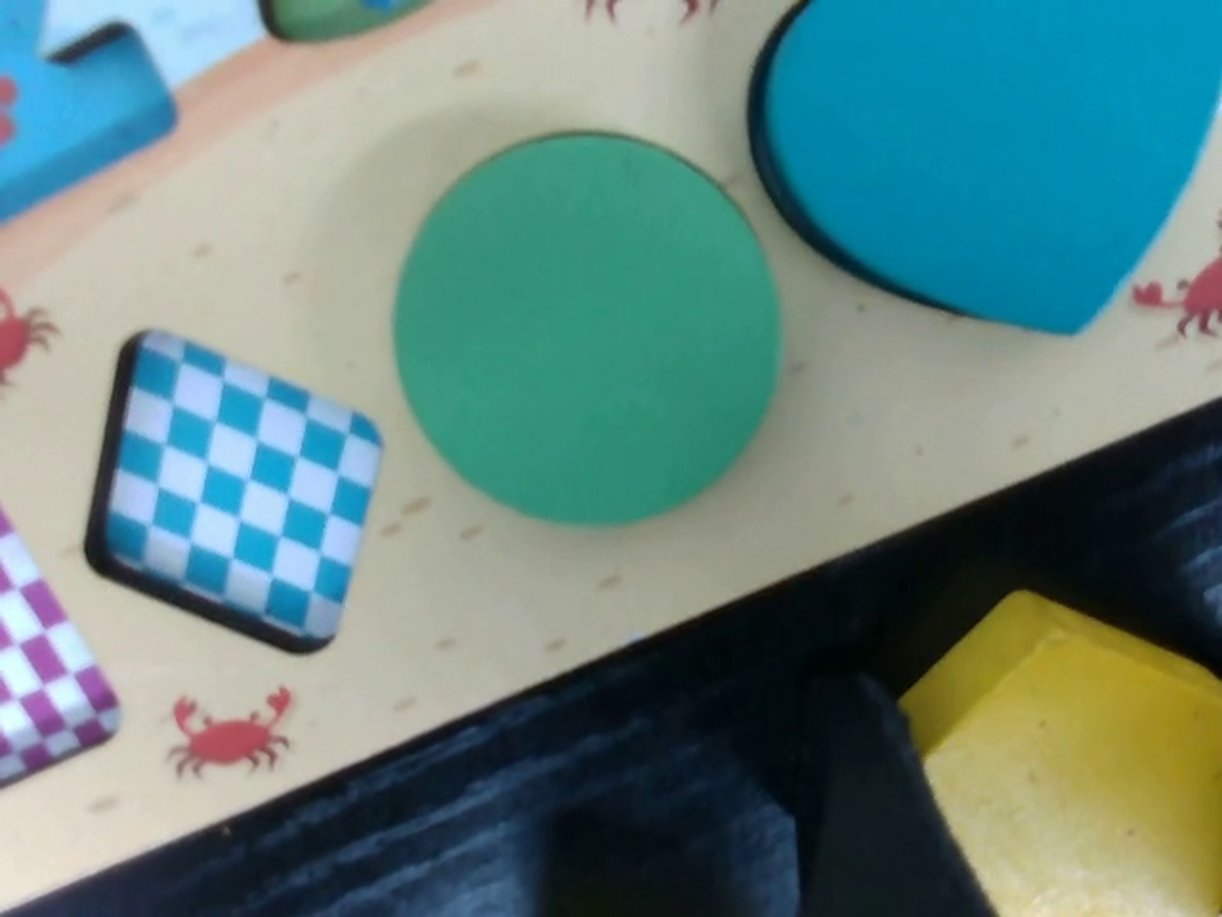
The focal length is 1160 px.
(1) Teleop here, how wide is the green disc near 587,325 so I can set the jaws?
Solution: 3.3cm
(2) Please tell me the depth of the green disc near 587,325 as seen from the camera.
Solution: 9.8cm
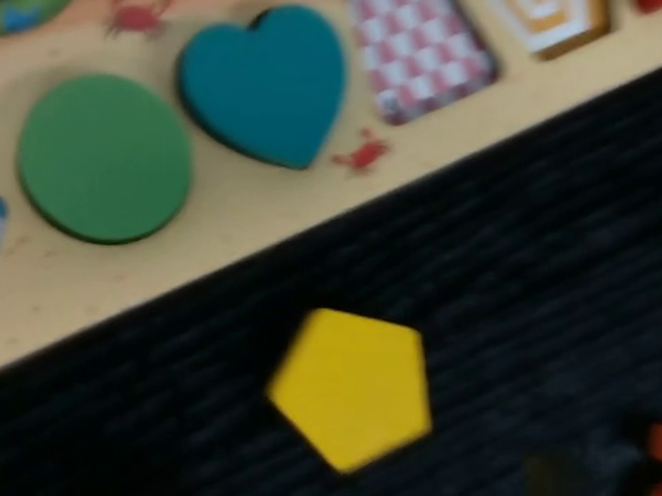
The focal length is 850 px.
(3) Teleop here, how wide is the teal heart near 265,82 so I can set the jaws?
Solution: 3.5cm
(4) Please tell me the depth of the pentagon near 350,389 as seen from the camera.
Solution: 18.5cm
